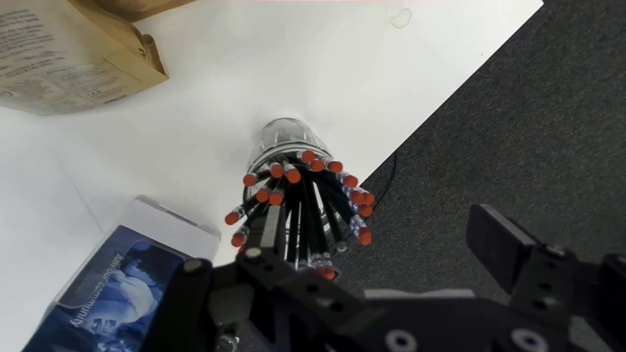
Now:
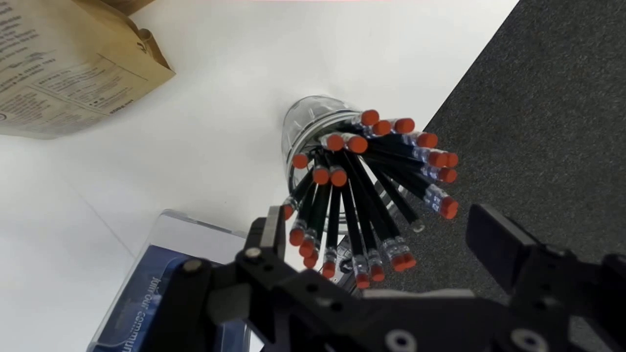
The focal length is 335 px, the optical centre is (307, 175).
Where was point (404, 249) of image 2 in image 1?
[327, 263]
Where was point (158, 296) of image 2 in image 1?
[120, 273]
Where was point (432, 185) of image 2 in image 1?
[356, 215]
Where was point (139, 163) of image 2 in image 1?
[123, 150]
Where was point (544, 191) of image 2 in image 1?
hidden
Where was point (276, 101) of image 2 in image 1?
[255, 117]
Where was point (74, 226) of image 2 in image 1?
[52, 196]
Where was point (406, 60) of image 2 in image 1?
[374, 101]
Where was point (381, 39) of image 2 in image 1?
[355, 79]
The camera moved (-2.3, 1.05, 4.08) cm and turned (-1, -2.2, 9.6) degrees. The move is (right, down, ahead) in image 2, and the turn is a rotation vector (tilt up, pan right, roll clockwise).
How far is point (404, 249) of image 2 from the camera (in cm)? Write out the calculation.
Same point in image 1: (327, 263)
Lens distortion: small
Corrected for the turn = (327, 263) rotated by (1, 2.2, -9.6) degrees = (354, 251)
Parallax in x = 354 - 404 = -50 px
Pixels from centre = 354 - 307 = 47 px
Depth = (focal length * move right - pixels from centre * move ahead) / parallax = (335 * (-2.3) - 47 * 4.08) / (-50) = (-770.5 - 191.76) / (-50) = -962.26 / (-50) = 19.2 cm
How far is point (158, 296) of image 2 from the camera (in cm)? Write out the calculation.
Same point in image 1: (120, 273)
Lens distortion: small
Corrected for the turn = (120, 273) rotated by (1, 2.2, -9.6) degrees = (155, 293)
Parallax in x = 155 - 158 = -3 px, too small to triangulate
Depth: about 27.3 cm
